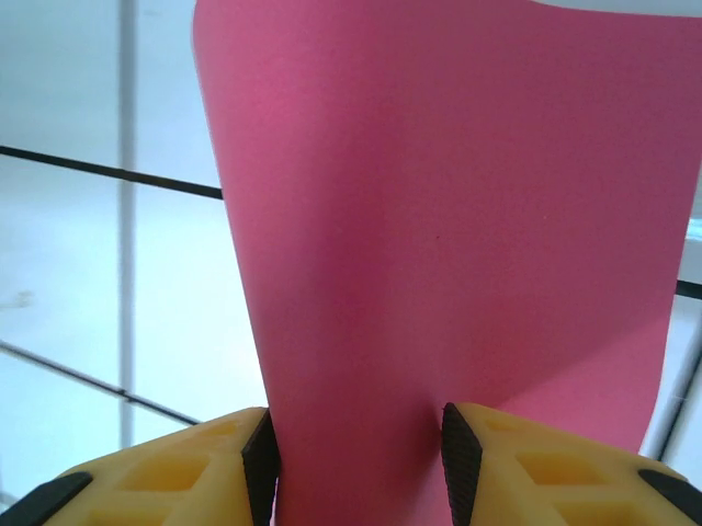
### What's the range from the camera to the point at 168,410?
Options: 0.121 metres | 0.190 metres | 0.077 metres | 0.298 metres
0.190 metres

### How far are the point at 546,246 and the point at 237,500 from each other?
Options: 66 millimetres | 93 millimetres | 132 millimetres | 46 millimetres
93 millimetres

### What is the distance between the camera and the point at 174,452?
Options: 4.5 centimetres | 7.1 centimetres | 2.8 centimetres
7.1 centimetres

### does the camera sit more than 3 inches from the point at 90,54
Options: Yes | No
Yes

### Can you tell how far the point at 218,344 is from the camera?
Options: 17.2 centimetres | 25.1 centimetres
17.2 centimetres

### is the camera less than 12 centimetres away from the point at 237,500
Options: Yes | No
Yes

